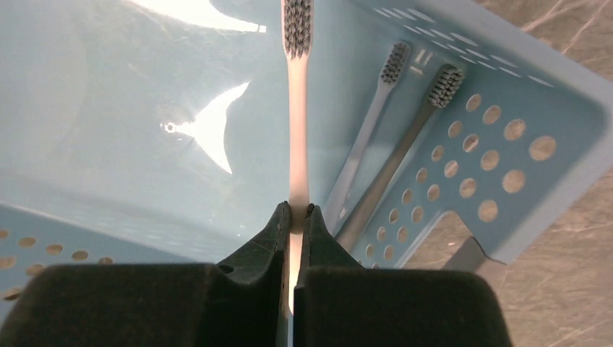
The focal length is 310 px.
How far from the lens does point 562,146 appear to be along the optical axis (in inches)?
3.93

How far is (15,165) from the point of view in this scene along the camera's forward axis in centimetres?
18.3

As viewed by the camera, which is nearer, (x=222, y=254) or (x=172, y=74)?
(x=172, y=74)

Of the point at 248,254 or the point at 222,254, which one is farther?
the point at 222,254

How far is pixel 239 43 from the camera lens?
151 millimetres

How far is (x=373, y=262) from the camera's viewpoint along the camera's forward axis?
188 millimetres

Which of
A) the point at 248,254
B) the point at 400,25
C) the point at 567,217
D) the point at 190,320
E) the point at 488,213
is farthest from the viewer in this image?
the point at 567,217

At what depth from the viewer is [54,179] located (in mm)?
188

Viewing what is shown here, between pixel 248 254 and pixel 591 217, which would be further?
pixel 591 217

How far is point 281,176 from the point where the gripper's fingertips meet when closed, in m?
0.046

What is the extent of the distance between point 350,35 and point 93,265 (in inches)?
5.71

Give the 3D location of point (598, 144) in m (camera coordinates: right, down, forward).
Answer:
(0.084, -0.008, 0.092)

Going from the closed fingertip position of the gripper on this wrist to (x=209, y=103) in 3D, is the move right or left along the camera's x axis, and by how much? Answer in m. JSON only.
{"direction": "left", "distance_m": 0.049}

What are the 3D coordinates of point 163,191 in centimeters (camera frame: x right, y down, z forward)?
(-9.3, 1.2, 19.4)

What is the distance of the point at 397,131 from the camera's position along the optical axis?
17.6cm

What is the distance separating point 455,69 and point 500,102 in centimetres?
3.2

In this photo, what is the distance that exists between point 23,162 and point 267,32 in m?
0.163

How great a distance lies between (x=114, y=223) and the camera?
206mm

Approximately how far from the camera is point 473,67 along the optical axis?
14.5cm

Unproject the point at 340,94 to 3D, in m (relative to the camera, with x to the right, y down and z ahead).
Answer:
(0.015, -0.041, 0.165)

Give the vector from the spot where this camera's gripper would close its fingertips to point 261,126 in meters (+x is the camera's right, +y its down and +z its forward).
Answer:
(-0.022, -0.044, 0.024)

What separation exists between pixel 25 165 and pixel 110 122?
0.064 m

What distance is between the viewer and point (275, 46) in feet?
0.499

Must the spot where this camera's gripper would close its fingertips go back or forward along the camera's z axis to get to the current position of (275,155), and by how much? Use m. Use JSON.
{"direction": "forward", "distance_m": 0.034}

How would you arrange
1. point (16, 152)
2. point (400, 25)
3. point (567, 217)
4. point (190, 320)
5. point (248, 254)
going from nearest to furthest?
1. point (190, 320)
2. point (248, 254)
3. point (400, 25)
4. point (16, 152)
5. point (567, 217)

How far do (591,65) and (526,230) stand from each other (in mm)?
118

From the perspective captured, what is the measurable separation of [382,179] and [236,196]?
3.57 inches
